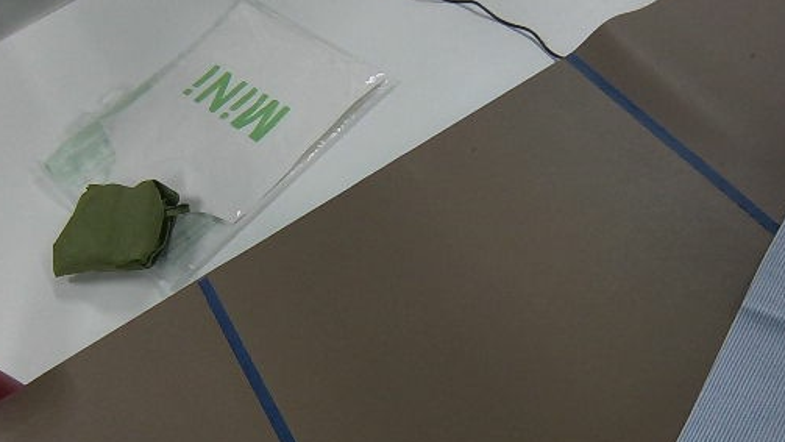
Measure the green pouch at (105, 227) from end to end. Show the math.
Actual span ≈ 12.7 cm
Edges: (61, 231), (173, 222)
Apparent span = sqrt((173 - 61)^2 + (231 - 222)^2) = 112 px
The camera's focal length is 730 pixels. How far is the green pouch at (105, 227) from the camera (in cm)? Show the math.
Distance from the camera = focal length * actual span / apparent span = 730 * 12.7 / 112 = 82.8 cm
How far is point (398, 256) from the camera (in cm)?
61.8
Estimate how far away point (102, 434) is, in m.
0.583
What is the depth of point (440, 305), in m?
0.587
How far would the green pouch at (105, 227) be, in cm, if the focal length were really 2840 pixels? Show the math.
Distance from the camera = focal length * actual span / apparent span = 2840 * 12.7 / 112 = 322.0 cm
